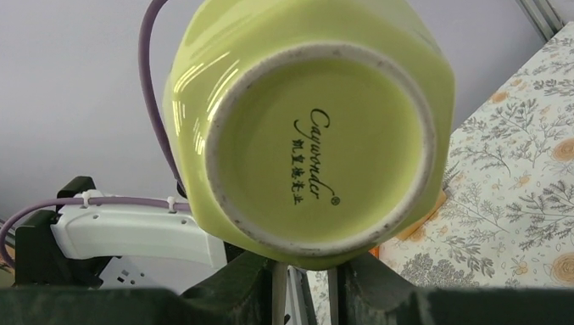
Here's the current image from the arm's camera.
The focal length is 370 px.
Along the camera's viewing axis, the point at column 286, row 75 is 0.082 m out.
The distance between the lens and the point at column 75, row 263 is 0.408 m.
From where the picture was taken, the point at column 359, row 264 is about 0.091 m away.
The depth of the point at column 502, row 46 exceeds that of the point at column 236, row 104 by 0.630 m.
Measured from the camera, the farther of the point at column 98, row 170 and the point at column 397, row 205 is the point at column 98, row 170.
